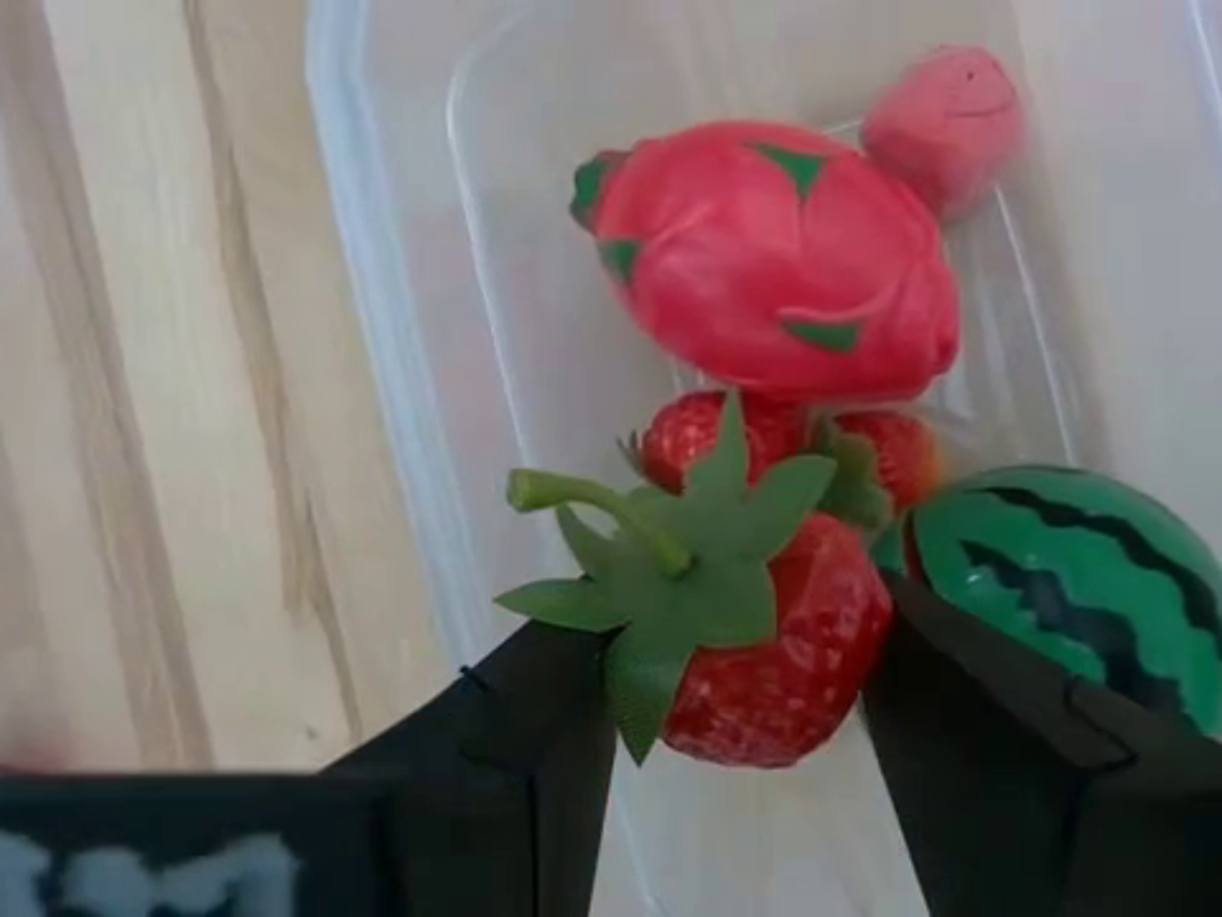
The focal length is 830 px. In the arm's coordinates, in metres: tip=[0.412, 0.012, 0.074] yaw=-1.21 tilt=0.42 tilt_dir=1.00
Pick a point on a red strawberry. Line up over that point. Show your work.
Red strawberry: at (770, 640)
Spot straight below the gripper: (738, 604)
Offset right in the image ≈ 0.007 m
Offset up in the image ≈ 0.003 m
Image right, in the arm's axes = (cos(yaw), sin(yaw)) = (cos(-1.21), sin(-1.21)) = (0.353, -0.936)
Image up, in the arm's axes = (-sin(yaw), cos(yaw)) = (0.936, 0.353)
Move = offset right · image right + offset up · image up = 0.007 · (0.353, -0.936) + 0.003 · (0.936, 0.353) = (0.005, -0.005) m
Target = tip + move = (0.412, 0.012) + (0.005, -0.005) = (0.417, 0.007) m
Distance to move = √(0.005² + (-0.005)²) = 0.007 m
Lined up to begin with (within 0.02 m)? 0.007 < 0.02, so yes
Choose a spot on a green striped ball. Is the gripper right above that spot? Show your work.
Green striped ball: at (1075, 592)
Spot straight below the gripper: (738, 604)
Offset right in the image ≈ 0.045 m
Offset up in the image ≈ 0.000 m
Image right, in the arm's axes = (cos(yaw), sin(yaw)) = (cos(-1.21), sin(-1.21)) = (0.353, -0.936)
Image up, in the arm's axes = (-sin(yaw), cos(yaw)) = (0.936, 0.353)
Move = offset right · image right + offset up · image up = 0.045 · (0.353, -0.936) + 0.000 · (0.936, 0.353) = (0.016, -0.042) m
Target = tip + move = (0.412, 0.012) + (0.016, -0.042) = (0.428, -0.030) m
Distance to move = √(0.016² + (-0.042)²) = 0.045 m
Lined up (within 0.02 m)? 0.045 ≥ 0.02, so no
